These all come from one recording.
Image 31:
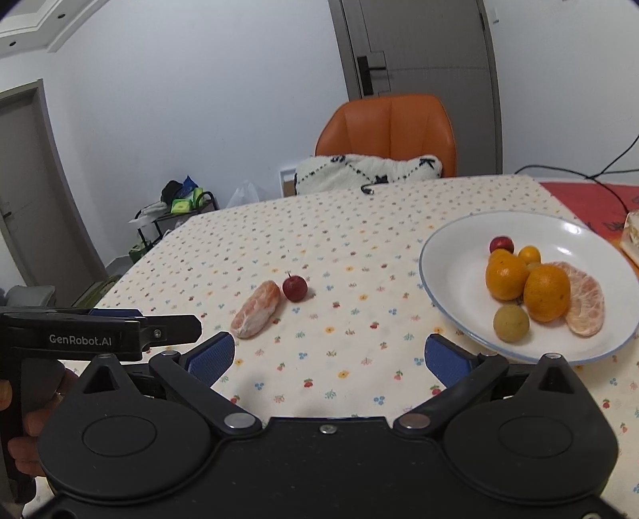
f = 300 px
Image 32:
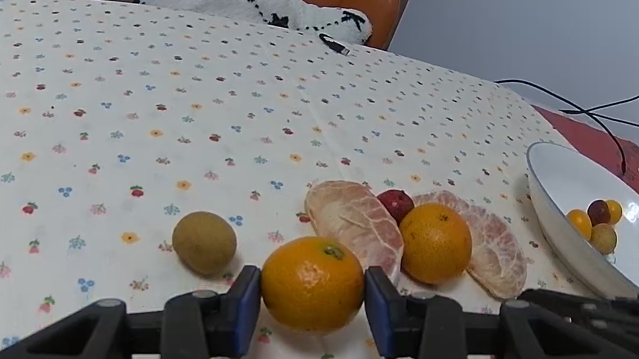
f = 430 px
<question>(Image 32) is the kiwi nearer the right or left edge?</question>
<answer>left</answer>
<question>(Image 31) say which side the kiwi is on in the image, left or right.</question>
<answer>right</answer>
